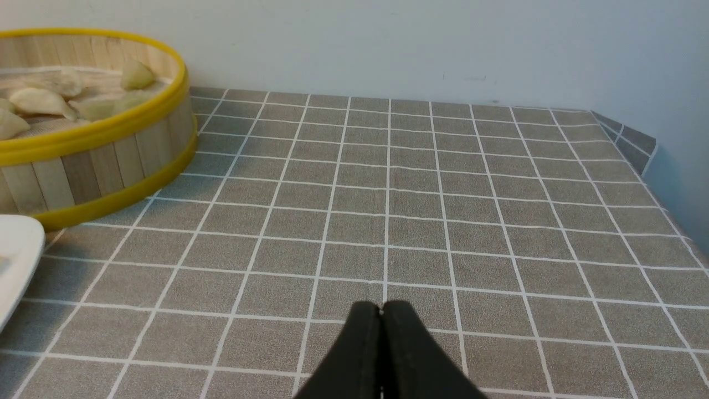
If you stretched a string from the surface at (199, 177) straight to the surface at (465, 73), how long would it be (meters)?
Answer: 0.331 meters.
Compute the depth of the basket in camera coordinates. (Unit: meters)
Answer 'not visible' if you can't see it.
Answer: 0.361 meters.
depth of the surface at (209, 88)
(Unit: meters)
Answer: 0.596 meters.
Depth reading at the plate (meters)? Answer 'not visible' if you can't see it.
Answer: 0.332 meters.
